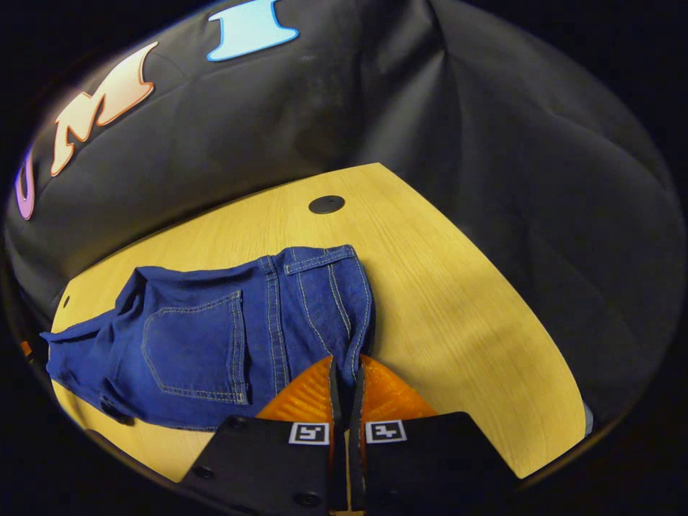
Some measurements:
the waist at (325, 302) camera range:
18 centimetres.
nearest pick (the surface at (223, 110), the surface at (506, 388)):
The surface at (506, 388).
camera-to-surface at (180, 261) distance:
29 centimetres.
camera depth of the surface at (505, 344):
14 centimetres.
